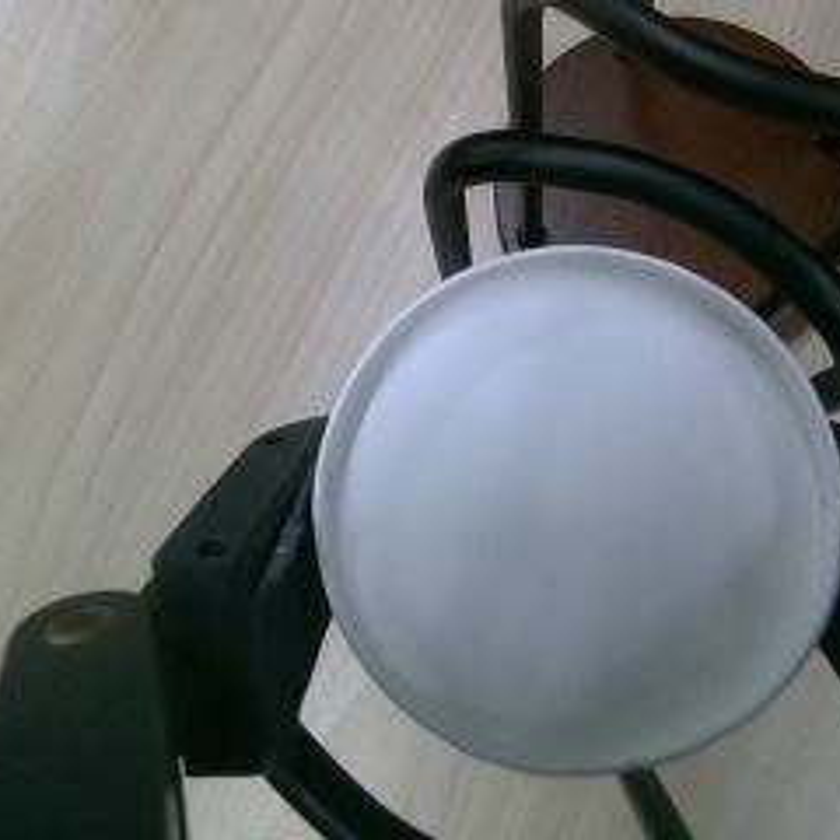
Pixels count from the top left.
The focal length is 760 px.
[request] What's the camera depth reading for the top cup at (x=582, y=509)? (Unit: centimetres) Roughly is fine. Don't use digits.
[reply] Eight centimetres
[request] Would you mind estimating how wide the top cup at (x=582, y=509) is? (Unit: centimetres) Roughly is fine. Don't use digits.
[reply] Six centimetres
